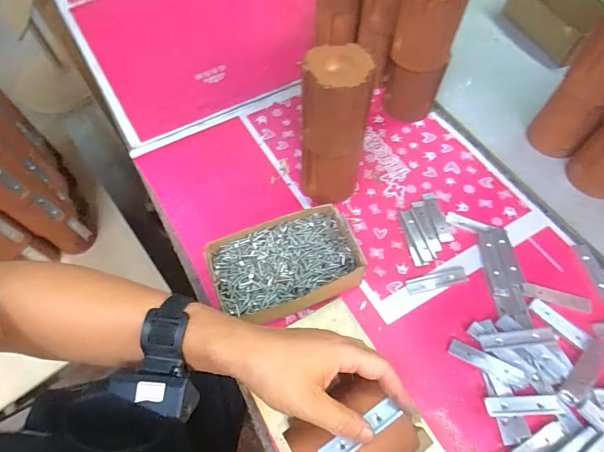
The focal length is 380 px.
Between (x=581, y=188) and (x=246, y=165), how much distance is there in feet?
1.549

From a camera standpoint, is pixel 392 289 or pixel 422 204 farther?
pixel 422 204

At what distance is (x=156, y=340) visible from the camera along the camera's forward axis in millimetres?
311

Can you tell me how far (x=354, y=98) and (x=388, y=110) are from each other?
0.254 metres

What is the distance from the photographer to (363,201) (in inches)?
21.46

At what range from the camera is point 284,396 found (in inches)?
11.88

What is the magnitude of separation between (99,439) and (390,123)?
564mm

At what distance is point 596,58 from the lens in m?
0.448

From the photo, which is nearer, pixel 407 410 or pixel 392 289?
pixel 407 410

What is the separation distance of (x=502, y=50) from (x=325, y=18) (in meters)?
0.326

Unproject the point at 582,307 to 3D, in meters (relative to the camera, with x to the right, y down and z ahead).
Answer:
(0.335, 0.098, 0.462)

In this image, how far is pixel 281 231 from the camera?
1.561 feet

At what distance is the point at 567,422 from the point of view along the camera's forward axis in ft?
1.289

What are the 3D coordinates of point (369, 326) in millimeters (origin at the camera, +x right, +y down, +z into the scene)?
(80, 121, 454)

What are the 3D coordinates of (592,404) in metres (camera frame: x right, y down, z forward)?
(0.298, 0.183, 0.393)

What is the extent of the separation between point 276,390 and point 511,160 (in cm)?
48.9

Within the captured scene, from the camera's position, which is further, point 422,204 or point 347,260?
point 422,204

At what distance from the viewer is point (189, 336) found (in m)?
0.315

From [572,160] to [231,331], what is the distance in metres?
0.520

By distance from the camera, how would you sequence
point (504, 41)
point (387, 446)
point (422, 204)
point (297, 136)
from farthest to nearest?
point (504, 41) > point (297, 136) > point (422, 204) > point (387, 446)

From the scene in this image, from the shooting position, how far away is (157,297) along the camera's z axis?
33.6 cm

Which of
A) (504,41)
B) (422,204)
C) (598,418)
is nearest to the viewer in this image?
(598,418)

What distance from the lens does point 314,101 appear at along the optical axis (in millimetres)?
402
